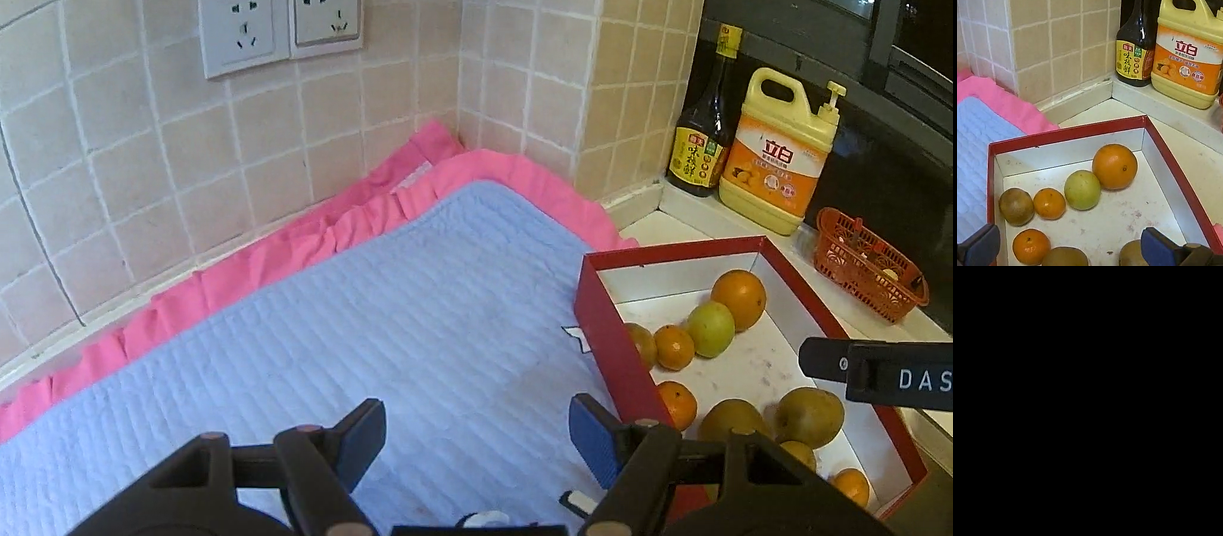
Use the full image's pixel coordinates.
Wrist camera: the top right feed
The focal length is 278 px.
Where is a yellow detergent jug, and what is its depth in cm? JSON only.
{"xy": [1193, 56], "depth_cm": 44.8}
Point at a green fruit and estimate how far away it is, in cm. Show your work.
Position in the image: (1082, 189)
Opposite edges: (1082, 170), (1082, 210)
Span in pixels = 210 - 170 = 40 px
Real span ≈ 5.0 cm
Depth = focal length × real span / span in pixels = 278 × 5.0 / 40 = 34.8 cm
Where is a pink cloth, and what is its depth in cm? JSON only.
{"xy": [981, 97], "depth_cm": 46.5}
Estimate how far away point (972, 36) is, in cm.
47.4
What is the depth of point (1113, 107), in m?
0.59
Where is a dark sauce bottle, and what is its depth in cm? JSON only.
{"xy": [1137, 41], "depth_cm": 50.5}
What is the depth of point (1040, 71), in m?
0.46
